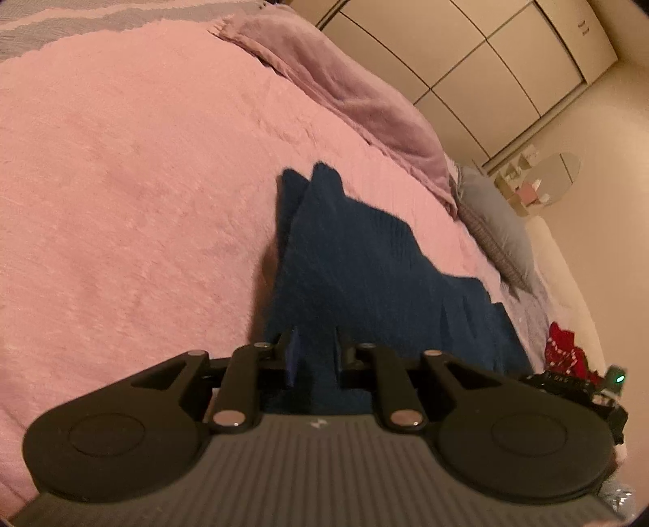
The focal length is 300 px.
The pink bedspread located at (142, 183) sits 0.19 m from the camera.
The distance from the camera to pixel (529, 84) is 1.57 m.
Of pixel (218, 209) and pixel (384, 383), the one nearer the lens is pixel (384, 383).
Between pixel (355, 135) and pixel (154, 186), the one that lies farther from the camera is pixel (355, 135).
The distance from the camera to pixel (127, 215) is 0.17 m.
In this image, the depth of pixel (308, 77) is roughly 0.55 m.
